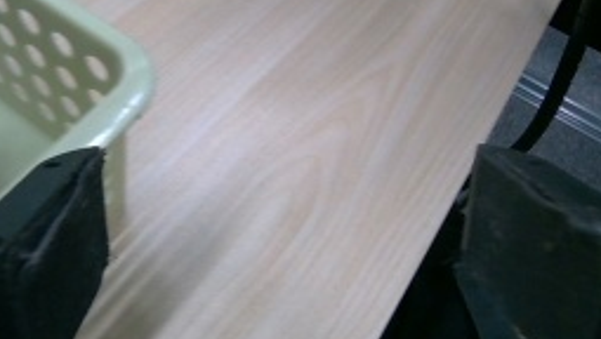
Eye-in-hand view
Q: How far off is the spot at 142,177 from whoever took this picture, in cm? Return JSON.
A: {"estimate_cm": 21.4}
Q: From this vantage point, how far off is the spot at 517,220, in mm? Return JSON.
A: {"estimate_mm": 85}
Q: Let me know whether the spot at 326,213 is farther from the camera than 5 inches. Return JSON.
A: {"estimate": true}
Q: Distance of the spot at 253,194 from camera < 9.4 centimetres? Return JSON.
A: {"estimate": false}
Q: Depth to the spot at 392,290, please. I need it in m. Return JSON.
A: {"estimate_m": 0.219}
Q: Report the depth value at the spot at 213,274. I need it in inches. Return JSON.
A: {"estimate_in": 7.9}
